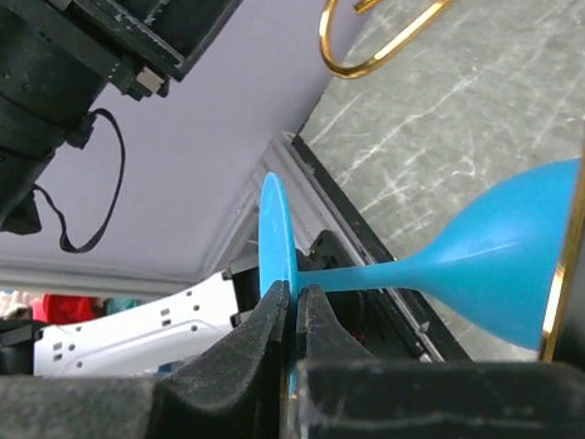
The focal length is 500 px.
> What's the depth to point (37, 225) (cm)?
26.6
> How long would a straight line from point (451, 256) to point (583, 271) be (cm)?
6.8
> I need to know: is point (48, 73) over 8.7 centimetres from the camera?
yes
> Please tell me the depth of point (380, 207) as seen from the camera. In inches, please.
21.1
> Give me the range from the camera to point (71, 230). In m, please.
0.686
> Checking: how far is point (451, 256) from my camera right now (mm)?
174
